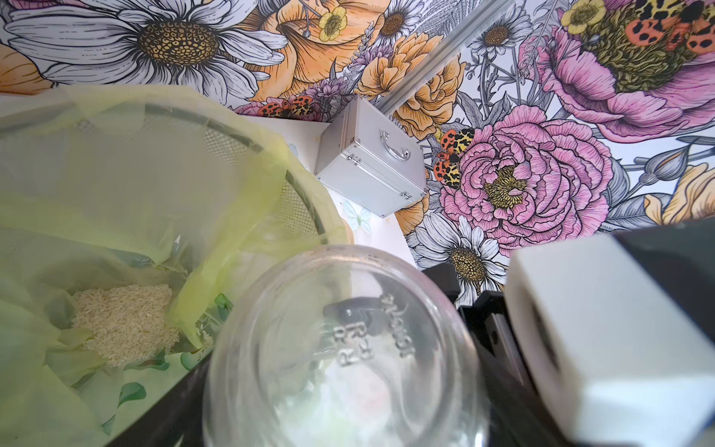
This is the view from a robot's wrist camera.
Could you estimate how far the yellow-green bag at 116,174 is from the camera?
0.178 metres.
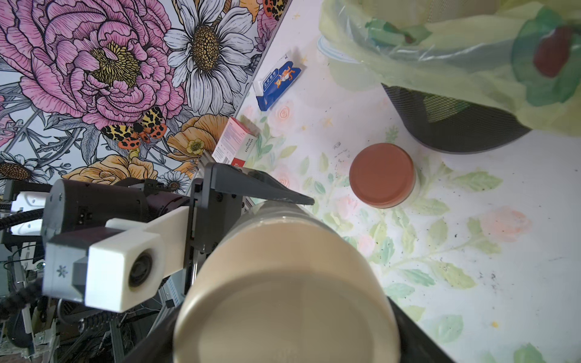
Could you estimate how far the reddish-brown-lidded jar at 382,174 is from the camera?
0.271 metres.
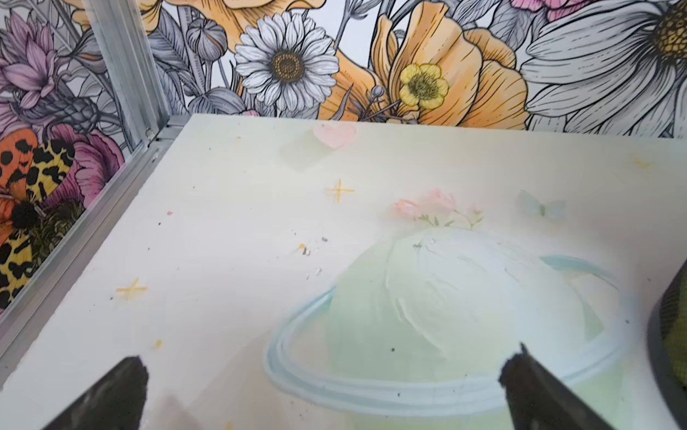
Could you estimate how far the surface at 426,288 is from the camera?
0.284 metres.
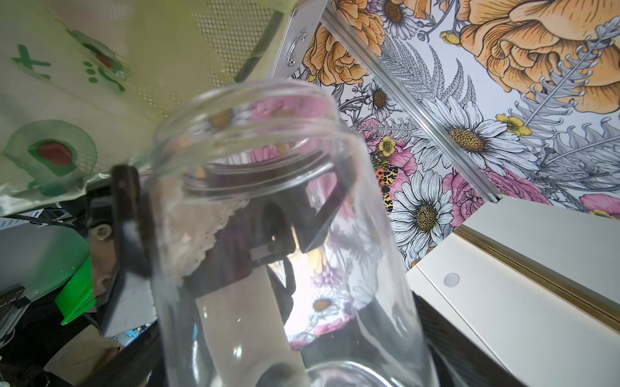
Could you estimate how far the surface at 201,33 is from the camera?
0.174 metres.
